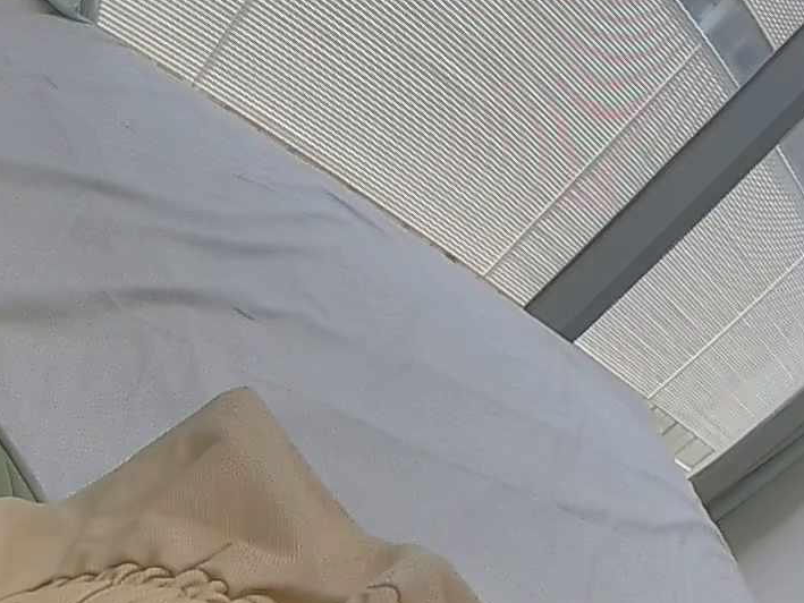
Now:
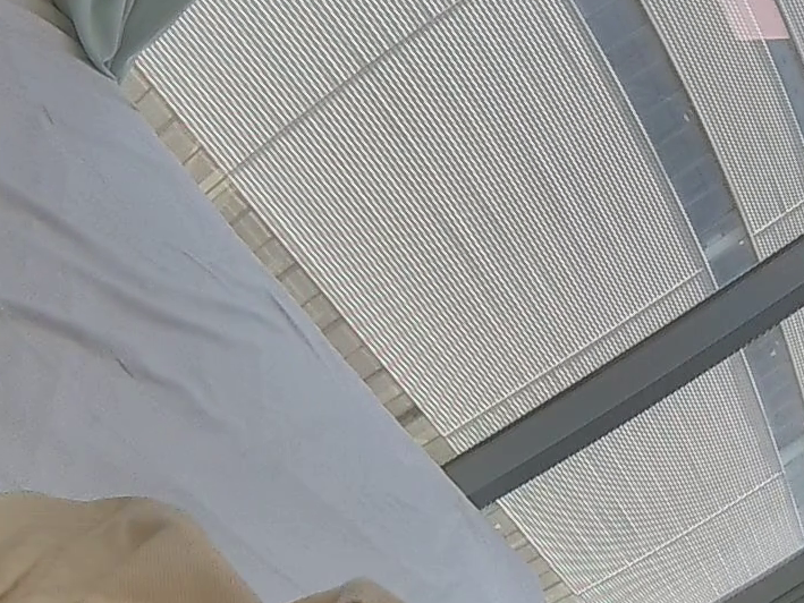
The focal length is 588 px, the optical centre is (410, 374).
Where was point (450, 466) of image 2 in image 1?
[532, 309]
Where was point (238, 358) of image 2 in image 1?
[329, 265]
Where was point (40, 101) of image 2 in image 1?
[37, 71]
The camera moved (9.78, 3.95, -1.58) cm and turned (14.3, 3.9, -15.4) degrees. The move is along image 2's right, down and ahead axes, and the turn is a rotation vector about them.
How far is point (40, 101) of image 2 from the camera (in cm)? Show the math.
Same point in image 1: (37, 71)
Lens distortion: too large to triangulate
Estimated depth ≈ 67.7 cm
